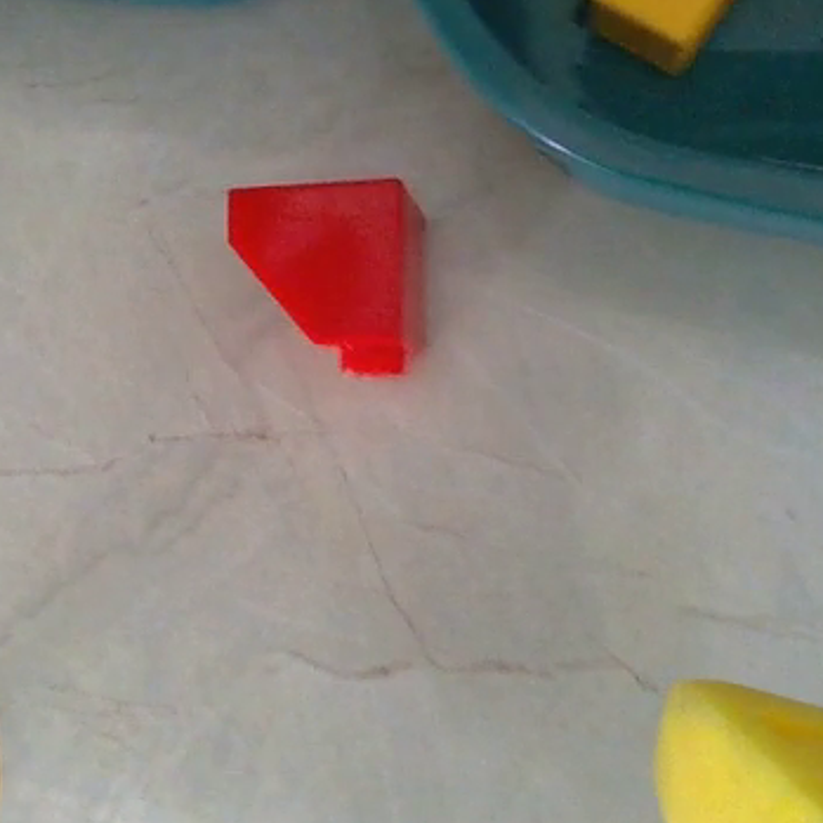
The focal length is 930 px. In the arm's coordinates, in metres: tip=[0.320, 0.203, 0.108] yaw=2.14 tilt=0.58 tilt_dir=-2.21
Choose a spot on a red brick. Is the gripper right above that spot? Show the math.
Red brick: pixel (333, 270)
Where the gripper would land: (428, 595)
Error right in the picture ~ -0.011 m
Error up in the picture ~ 0.061 m
Picture right, in the arm's axes = (cos(yaw), sin(yaw)) = (cos(2.14), sin(2.14)) = (-0.539, 0.842)
Picture up, in the arm's axes = (-sin(yaw), cos(yaw)) = (-0.842, -0.539)
Move = error right * picture right + error up * picture up = -0.011 * (-0.539, 0.842) + 0.061 * (-0.842, -0.539) = (-0.045, -0.042) m
Target = tip + move = (0.320, 0.203) + (-0.045, -0.042) = (0.275, 0.161) m
Length of the move = sqrt((-0.045)**2 + (-0.042)**2) = 0.062 m
Lined up (within 0.02 m)? 0.062 >= 0.02, so no
